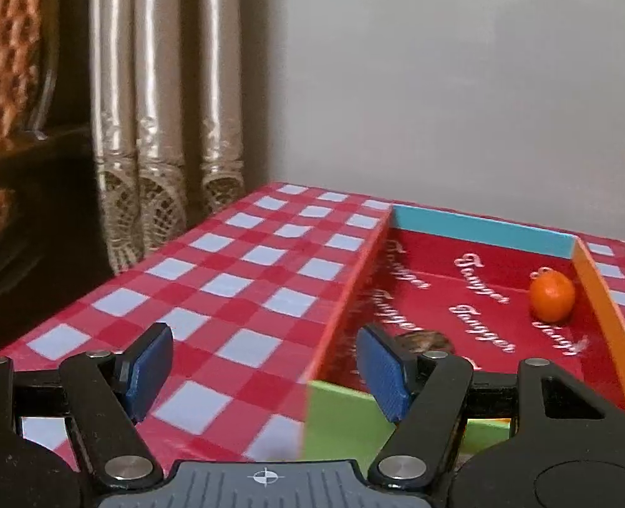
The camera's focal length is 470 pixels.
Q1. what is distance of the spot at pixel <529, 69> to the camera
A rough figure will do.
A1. 51cm

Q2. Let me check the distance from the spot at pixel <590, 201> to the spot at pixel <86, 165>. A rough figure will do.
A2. 73cm

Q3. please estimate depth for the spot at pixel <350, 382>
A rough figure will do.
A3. 27cm

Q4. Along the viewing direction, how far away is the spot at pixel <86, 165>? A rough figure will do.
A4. 65cm

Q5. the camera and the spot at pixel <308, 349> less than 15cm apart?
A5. no

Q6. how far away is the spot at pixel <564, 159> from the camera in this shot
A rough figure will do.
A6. 53cm

